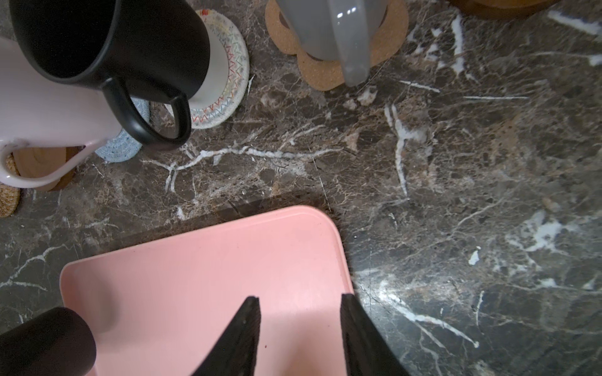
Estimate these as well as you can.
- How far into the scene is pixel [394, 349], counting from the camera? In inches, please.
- About 7.4 inches.
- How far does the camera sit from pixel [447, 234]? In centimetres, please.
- About 16.9 centimetres.
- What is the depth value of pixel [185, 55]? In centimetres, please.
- About 14.8 centimetres.
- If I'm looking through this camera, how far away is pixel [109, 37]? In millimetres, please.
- About 104 millimetres.
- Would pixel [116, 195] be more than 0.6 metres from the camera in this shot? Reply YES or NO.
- NO.
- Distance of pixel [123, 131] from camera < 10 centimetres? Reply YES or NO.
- NO.
